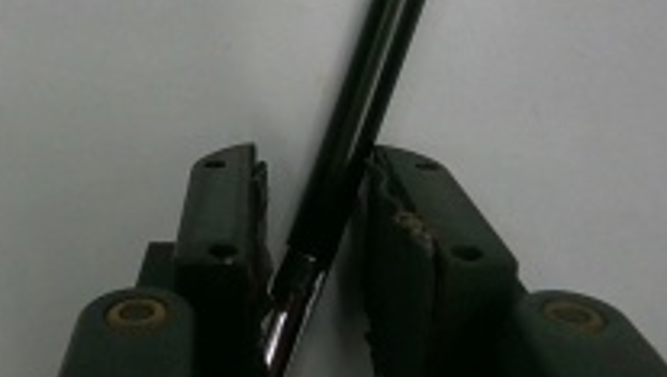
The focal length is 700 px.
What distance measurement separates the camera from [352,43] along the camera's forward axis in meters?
0.107

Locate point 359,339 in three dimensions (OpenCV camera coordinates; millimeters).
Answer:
(4, 24, 113)

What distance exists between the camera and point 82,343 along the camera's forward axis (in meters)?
0.063

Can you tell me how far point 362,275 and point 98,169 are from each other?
46mm

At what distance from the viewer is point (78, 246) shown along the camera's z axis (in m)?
0.112

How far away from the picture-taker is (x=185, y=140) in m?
0.110

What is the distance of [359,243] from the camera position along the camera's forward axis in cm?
11.1

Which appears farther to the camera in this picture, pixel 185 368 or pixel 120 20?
pixel 120 20

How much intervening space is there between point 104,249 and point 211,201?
3.9cm

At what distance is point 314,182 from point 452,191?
0.097 ft

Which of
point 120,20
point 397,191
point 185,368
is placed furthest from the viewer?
point 120,20

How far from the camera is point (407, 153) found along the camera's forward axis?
105mm

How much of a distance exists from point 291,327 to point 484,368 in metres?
0.041

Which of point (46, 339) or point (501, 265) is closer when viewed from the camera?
point (501, 265)

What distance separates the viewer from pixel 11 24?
0.354 ft

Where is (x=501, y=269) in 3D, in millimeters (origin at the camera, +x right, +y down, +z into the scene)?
(16, 8, 71)

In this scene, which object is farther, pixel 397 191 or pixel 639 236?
pixel 639 236

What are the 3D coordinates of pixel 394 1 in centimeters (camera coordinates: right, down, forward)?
(0.9, -2.7, 10.3)

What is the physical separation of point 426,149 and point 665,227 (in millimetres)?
37

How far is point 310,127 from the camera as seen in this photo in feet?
0.358

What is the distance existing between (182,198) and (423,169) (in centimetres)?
4.1

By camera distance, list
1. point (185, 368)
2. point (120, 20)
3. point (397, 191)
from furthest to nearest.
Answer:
point (120, 20)
point (397, 191)
point (185, 368)

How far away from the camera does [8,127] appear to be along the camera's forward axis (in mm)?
110
